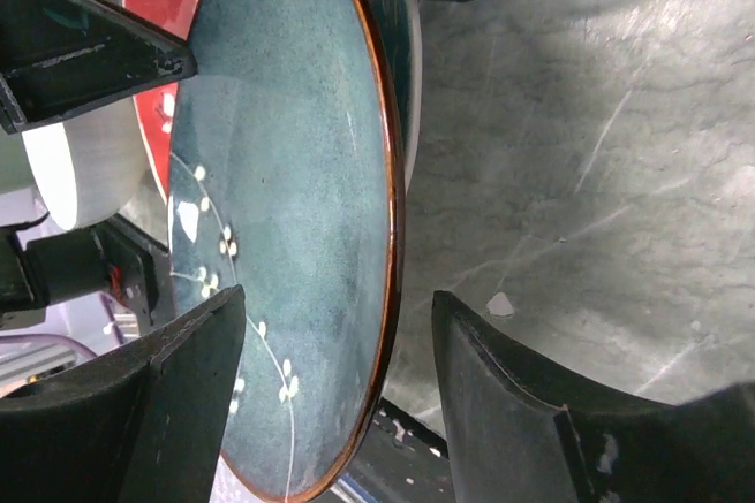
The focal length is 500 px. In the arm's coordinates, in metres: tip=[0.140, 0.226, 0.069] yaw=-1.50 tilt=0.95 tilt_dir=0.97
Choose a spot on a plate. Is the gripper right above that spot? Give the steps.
Plate: pixel (287, 181)
Spot straight below the gripper: (454, 252)
Offset right in the image ≈ -0.058 m
Offset up in the image ≈ 0.022 m
Image right, in the arm's axes = (cos(yaw), sin(yaw)) = (cos(-1.50), sin(-1.50)) = (0.071, -0.997)
Image up, in the arm's axes = (-sin(yaw), cos(yaw)) = (0.997, 0.071)
Move = offset right * image right + offset up * image up = -0.058 * (0.071, -0.997) + 0.022 * (0.997, 0.071) = (0.018, 0.059) m
Goal = tip + move = (0.140, 0.226) + (0.018, 0.059) = (0.158, 0.285) m
Distance to move = sqrt(0.018^2 + 0.059^2) = 0.062 m
Lined up (within 0.02 m)? 0.062 >= 0.02, so no
